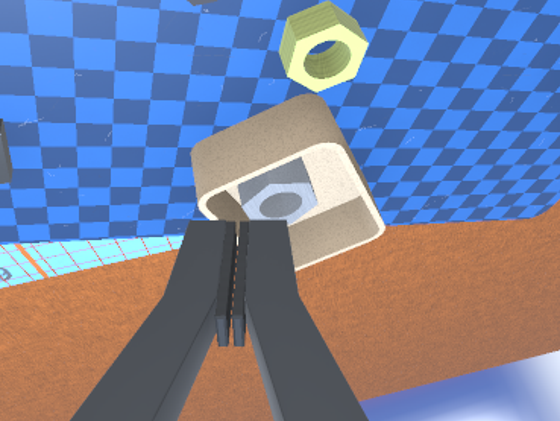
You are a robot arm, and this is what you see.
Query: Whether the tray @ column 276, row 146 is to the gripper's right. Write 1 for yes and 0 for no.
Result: 1
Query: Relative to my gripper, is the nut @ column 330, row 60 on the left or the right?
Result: Right.
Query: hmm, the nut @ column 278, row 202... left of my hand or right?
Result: Right.
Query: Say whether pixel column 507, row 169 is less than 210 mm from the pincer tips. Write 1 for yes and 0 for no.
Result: 0
